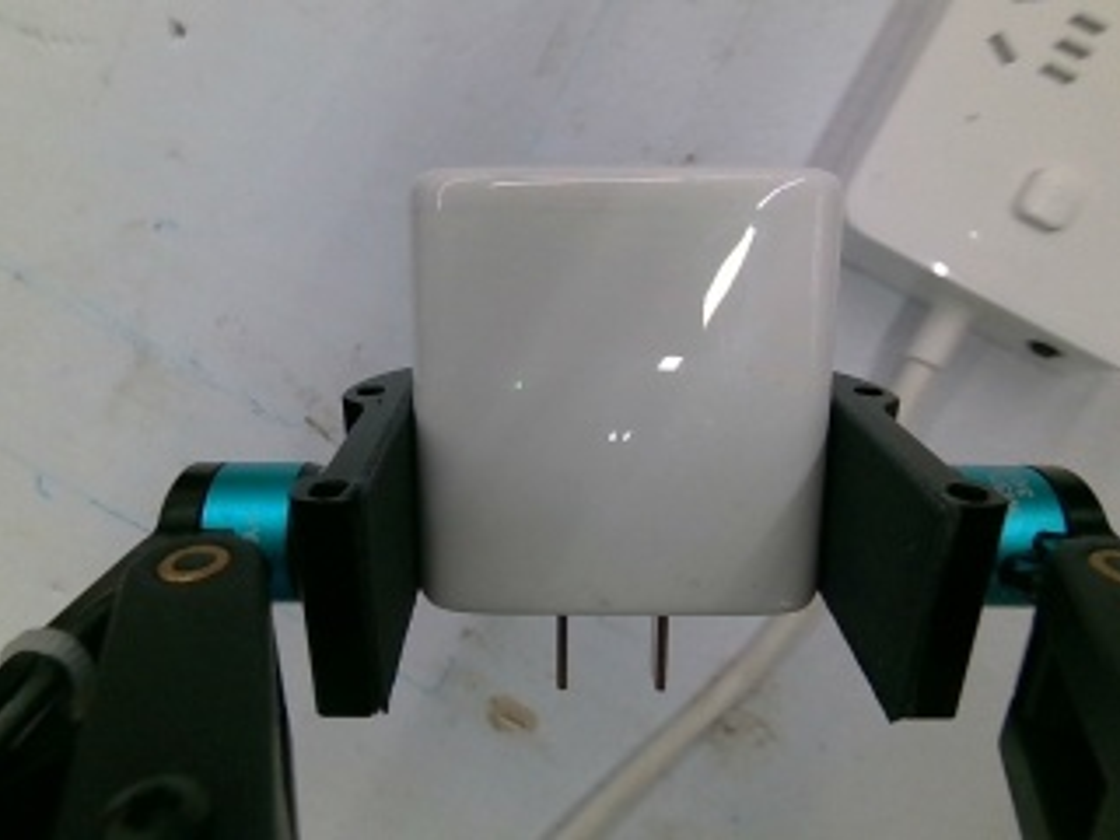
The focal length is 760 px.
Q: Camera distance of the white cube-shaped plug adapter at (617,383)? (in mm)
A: about 88 mm
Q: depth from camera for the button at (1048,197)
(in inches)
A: about 7.0 in
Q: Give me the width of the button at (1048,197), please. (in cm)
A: about 1.4 cm
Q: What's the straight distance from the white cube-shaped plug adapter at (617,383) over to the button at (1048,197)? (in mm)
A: about 152 mm
